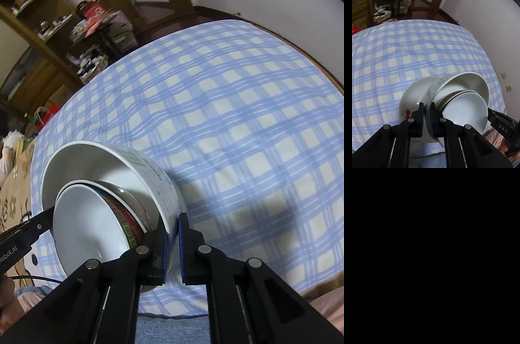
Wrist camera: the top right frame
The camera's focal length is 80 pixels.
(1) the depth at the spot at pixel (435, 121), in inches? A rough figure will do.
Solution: 3 inches.
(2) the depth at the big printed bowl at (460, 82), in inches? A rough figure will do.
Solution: 6 inches.
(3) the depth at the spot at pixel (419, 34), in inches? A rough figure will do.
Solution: 12 inches.
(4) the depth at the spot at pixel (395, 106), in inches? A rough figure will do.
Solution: 8 inches.
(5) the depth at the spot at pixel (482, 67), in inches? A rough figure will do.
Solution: 15 inches.
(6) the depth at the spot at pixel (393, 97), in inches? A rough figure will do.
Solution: 8 inches.
